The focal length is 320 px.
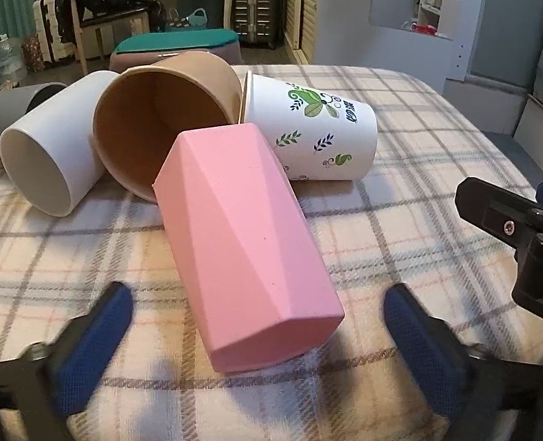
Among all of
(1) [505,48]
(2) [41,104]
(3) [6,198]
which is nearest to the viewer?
(2) [41,104]

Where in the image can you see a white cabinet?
(404, 13)

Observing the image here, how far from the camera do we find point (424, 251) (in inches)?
6.76

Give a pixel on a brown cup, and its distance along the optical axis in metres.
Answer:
[166, 122], 0.231 metres

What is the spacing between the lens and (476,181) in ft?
0.371

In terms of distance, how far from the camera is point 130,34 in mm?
2102

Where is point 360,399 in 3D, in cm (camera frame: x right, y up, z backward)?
(3.8, -7.6, -11.5)

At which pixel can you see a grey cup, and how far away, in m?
[5, 117], 0.177 m

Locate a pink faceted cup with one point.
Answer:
(244, 241)

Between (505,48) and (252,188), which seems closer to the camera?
(252,188)

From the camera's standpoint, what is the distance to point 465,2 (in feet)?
2.956

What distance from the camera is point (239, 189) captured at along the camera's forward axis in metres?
0.120

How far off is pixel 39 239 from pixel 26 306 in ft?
0.169

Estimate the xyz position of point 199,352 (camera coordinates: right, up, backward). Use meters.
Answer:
(-0.031, -0.059, -0.130)

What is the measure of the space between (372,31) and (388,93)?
0.914 m

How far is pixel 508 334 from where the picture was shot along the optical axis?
0.130 metres

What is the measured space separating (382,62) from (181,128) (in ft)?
3.768

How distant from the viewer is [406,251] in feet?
0.563

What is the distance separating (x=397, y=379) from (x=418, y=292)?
5.0 centimetres

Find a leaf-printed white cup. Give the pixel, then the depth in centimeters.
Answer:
(311, 132), 17.0 centimeters

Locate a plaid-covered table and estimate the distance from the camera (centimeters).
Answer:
(399, 163), 23.2 centimeters

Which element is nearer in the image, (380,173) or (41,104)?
(41,104)

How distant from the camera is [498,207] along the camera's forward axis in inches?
3.84
